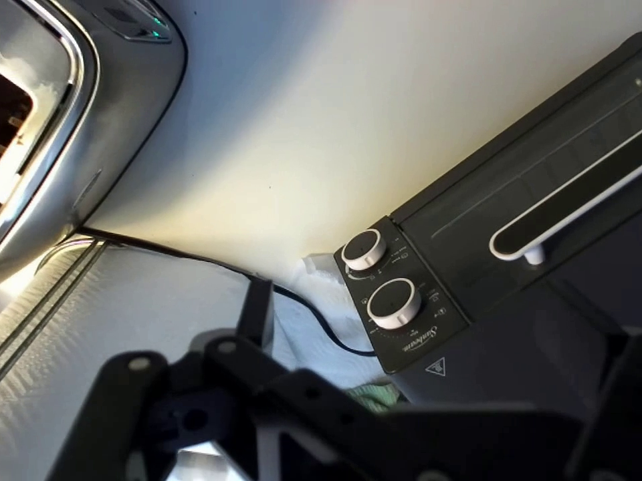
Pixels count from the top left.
The distance of the top knob at column 364, row 250 from the point at column 313, row 295 is about 11.8 cm.
The z-distance from the camera to the top knob at column 364, row 250 is 44.2 cm.
The point at column 49, row 382 is at a depth of 30.4 cm.
From the lens, the point at column 483, row 197 is about 43.9 cm away.
The distance from the camera to the point at column 592, row 348 is 13.0 cm.
The camera's distance to the point at column 101, row 254 is greater than its distance to the point at column 493, row 309 by 12.9 cm.
In camera coordinates, the point at column 313, row 295 has a depth of 53.7 cm.
The picture puts the point at column 326, row 360 at a depth of 56.9 cm.
